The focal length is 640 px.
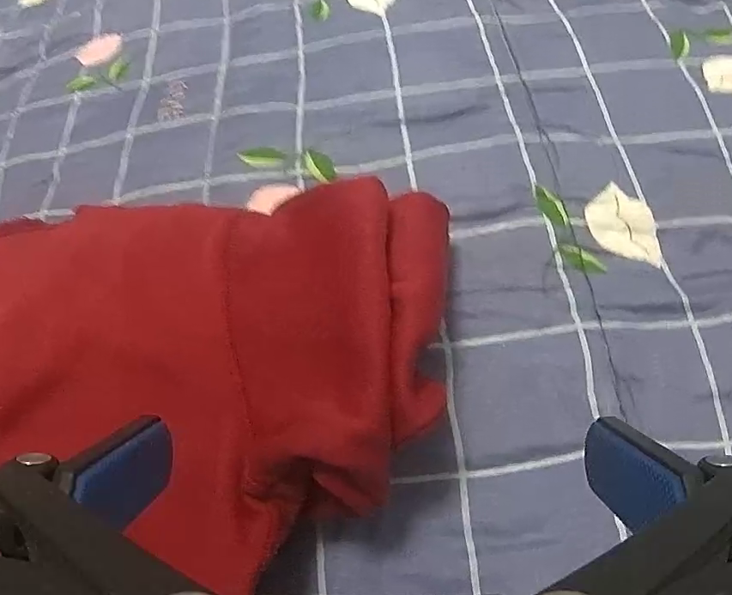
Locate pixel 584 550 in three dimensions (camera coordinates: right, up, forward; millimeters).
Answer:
(101, -119, 271)

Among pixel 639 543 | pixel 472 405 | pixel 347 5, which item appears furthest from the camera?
pixel 347 5

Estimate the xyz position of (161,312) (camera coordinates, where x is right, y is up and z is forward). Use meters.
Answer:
(-0.107, -0.009, 0.326)

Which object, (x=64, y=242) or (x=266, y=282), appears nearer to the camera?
(x=266, y=282)

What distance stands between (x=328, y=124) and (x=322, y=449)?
0.860ft

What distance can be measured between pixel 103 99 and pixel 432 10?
0.951 feet

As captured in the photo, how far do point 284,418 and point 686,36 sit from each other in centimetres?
39.6

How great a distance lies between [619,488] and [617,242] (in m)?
0.26

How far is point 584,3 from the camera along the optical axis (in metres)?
0.45

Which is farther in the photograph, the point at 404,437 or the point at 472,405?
the point at 472,405

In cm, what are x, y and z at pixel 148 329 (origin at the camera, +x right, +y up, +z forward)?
(-11.3, -1.7, 32.0)

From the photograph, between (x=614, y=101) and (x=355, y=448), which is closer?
(x=355, y=448)

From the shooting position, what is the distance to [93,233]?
14.47 inches

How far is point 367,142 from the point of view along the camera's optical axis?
415 mm

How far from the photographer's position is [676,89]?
389 mm

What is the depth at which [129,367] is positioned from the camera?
0.31 m

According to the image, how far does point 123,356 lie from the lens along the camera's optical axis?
31.0 centimetres

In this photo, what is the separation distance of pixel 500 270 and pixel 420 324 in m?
0.10

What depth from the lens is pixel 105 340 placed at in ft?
1.04

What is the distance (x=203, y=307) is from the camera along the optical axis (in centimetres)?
32.9

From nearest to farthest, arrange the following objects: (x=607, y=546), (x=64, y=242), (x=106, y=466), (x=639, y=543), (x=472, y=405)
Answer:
(x=639, y=543) < (x=106, y=466) < (x=607, y=546) < (x=472, y=405) < (x=64, y=242)

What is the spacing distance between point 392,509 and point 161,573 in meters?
0.25

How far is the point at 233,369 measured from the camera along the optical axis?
0.988 ft
